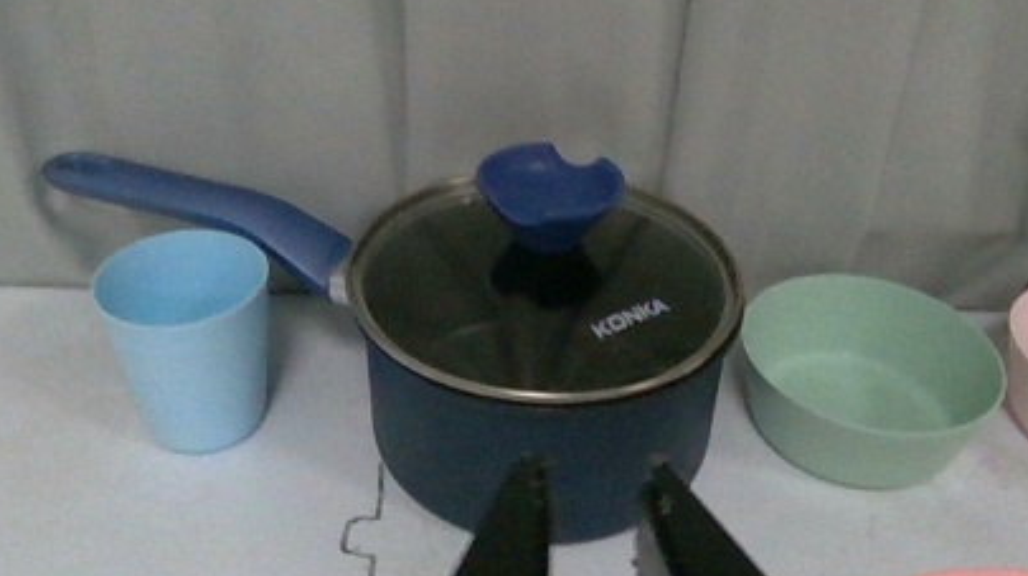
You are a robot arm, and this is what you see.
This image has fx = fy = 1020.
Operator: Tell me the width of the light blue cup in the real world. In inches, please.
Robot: 2.6 in
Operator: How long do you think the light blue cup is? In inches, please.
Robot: 4.0 in
